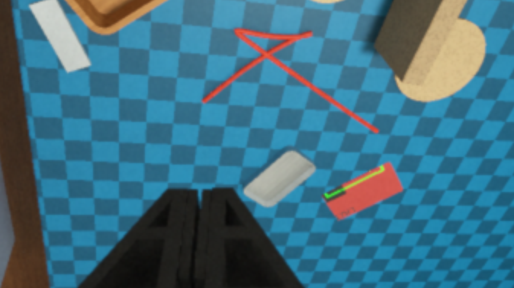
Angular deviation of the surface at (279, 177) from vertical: 90 degrees
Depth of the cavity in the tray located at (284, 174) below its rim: 0.8 cm
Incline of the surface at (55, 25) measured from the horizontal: 0 degrees
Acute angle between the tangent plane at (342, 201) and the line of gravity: 90 degrees
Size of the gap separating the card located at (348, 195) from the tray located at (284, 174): 4.3 cm
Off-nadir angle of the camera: 39 degrees
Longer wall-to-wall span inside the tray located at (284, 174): 7.3 cm
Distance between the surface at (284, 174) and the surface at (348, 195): 9.1 cm
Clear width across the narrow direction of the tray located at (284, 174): 4.2 cm
